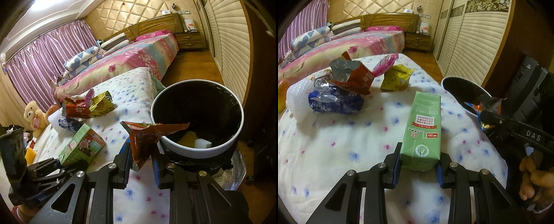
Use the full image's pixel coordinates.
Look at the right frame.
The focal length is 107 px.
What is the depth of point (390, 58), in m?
0.162
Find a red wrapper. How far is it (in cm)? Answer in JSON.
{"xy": [357, 79], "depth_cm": 13.9}
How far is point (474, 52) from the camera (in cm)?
62.5
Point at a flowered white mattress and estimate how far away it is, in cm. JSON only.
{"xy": [347, 146], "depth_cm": 11.7}
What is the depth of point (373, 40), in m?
0.555
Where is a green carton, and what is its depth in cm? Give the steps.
Pixel: (424, 131)
Opposite edges: (405, 129), (440, 135)
Apparent span = √((440 - 405)² + (135 - 129)²) = 36 px
Actual span ≈ 3.2 cm
Distance from the camera = focal length × actual span / apparent span = 107 × 3.2 / 36 = 9.5 cm
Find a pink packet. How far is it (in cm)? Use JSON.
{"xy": [385, 63], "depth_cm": 16.3}
